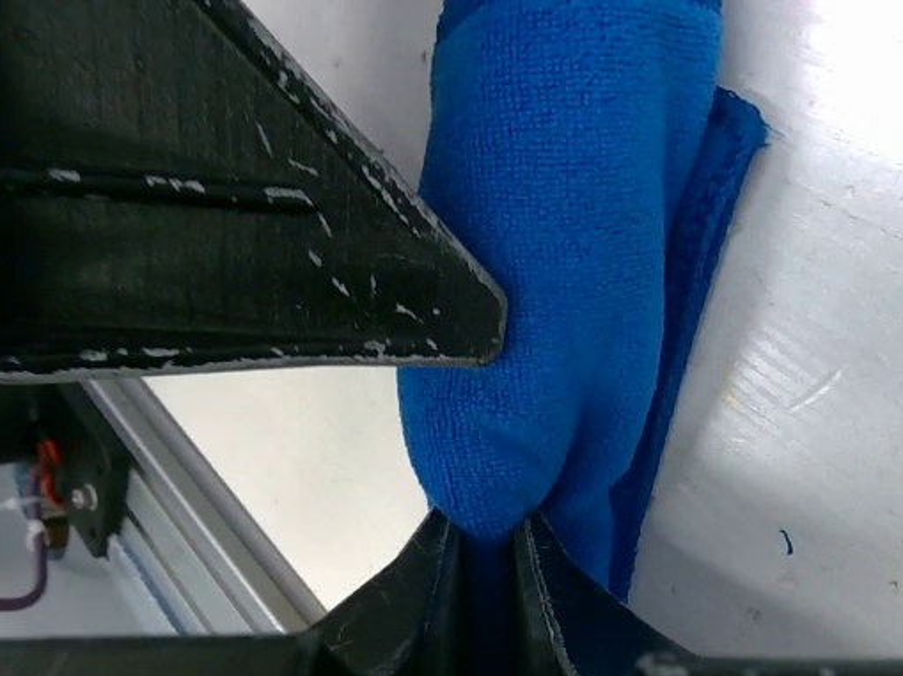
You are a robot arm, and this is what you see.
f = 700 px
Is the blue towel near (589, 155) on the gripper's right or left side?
Right, as far as I can tell.

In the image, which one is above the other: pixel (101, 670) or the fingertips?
In the image, the fingertips are above pixel (101, 670).

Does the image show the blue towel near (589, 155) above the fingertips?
Yes.

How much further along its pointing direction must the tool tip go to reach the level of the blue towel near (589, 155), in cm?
Approx. 2.6 centimetres.

